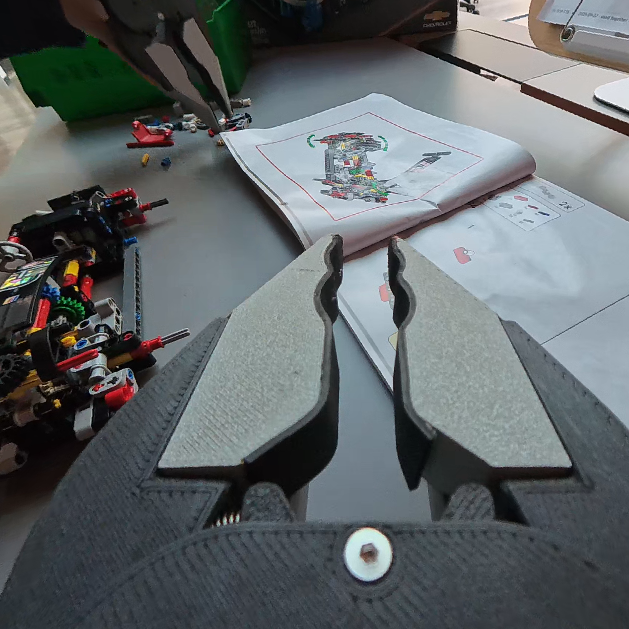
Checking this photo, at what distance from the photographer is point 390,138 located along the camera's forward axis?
36.2cm

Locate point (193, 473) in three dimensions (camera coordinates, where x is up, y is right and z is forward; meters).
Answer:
(-0.025, -0.018, 0.069)

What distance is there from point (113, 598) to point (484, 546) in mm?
44

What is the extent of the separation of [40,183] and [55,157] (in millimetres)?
76

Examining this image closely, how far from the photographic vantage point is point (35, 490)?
215mm

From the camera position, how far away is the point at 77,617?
0.055 metres

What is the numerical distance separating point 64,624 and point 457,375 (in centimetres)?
6.7

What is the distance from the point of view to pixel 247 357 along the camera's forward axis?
8.8 centimetres

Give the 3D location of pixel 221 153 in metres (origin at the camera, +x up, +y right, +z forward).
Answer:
(0.179, -0.097, 0.442)

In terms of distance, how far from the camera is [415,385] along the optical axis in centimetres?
7.8

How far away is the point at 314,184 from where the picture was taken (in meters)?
0.319

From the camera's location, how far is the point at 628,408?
0.530ft

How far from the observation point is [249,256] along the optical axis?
0.989 ft

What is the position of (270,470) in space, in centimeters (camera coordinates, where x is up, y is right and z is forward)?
(-2.5, -0.6, 6.9)

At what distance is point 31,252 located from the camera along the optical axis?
301mm
